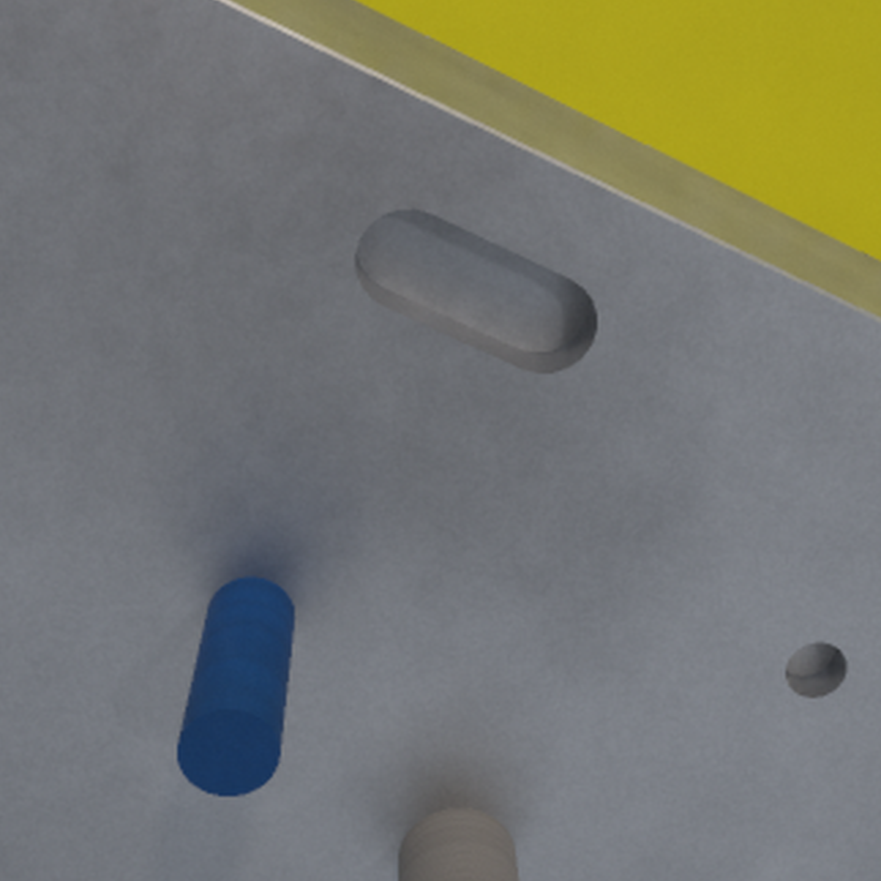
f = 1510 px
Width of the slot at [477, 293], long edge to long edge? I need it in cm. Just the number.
1.3
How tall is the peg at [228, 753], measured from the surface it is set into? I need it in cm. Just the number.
3.0
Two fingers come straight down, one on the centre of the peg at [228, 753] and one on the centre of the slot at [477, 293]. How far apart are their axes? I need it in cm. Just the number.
5.2
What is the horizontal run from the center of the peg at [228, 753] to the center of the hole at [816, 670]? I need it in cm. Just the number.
7.6
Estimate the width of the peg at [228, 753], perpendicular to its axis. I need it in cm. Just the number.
1.1
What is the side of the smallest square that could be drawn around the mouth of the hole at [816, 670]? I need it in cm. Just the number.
0.9
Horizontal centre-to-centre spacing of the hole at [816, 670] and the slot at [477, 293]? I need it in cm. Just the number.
7.1
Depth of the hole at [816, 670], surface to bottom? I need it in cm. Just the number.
0.6
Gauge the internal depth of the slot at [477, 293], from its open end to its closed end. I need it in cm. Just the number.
0.8
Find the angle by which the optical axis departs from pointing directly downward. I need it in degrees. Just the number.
23
